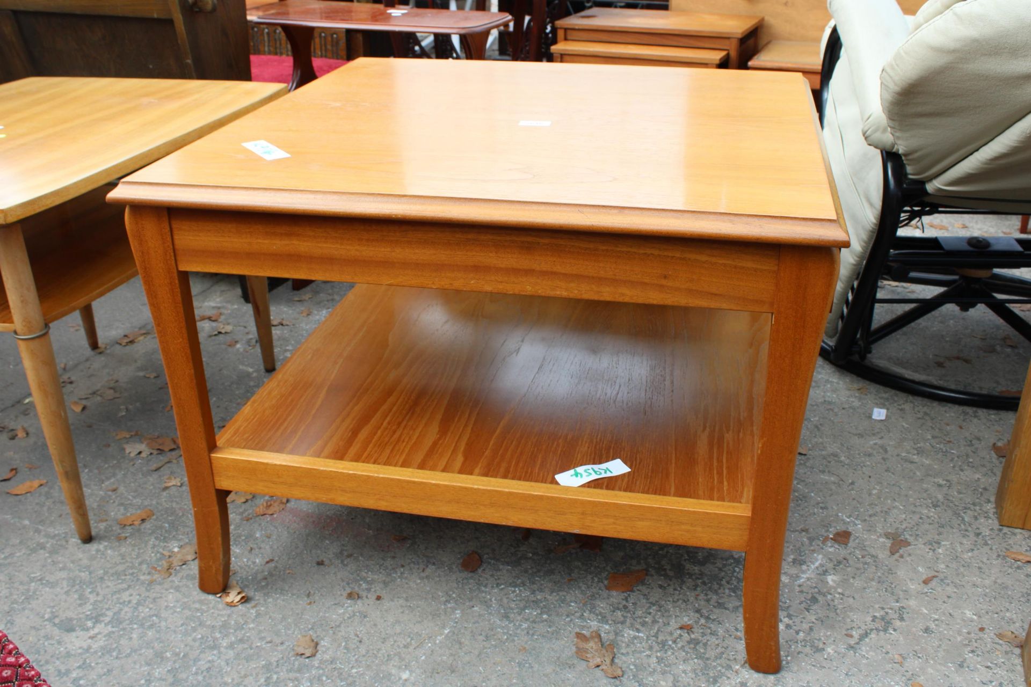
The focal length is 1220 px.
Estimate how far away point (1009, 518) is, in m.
1.37
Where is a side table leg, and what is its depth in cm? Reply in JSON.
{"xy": [784, 435], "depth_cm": 107.3}
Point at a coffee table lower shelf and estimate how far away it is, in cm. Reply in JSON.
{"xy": [513, 413], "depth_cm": 131.5}
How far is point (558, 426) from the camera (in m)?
1.29
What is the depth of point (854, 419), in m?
1.59
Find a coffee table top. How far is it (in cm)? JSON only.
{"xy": [524, 151], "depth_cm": 118.8}
